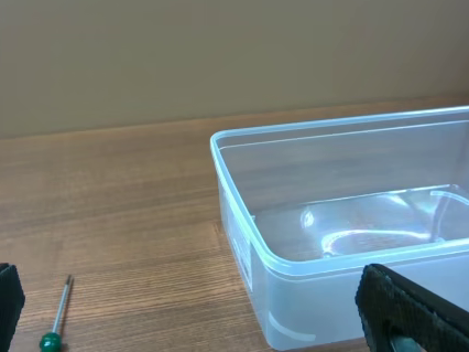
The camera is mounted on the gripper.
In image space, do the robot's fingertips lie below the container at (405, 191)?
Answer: Yes
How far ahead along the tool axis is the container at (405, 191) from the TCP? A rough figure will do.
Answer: 27 cm
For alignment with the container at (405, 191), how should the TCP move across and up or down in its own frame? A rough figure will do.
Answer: Right by 24 cm and down by 14 cm
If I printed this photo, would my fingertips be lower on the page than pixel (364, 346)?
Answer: No
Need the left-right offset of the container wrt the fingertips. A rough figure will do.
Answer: Right by 24 cm
